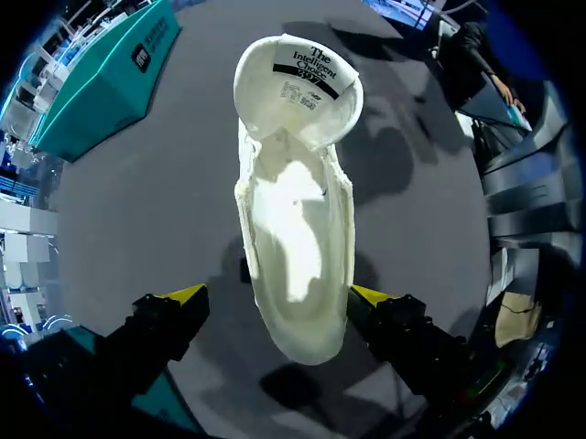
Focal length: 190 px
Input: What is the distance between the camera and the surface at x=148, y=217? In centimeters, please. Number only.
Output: 22.1
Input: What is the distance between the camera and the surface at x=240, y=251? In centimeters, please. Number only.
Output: 21.8
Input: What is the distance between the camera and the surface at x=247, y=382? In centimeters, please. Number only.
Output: 19.8
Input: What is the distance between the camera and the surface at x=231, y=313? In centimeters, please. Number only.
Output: 21.0
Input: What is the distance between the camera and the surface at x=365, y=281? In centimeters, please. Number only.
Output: 21.4
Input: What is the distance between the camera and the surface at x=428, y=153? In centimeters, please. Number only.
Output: 23.3
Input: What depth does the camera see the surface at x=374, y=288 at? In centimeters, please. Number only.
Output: 21.3
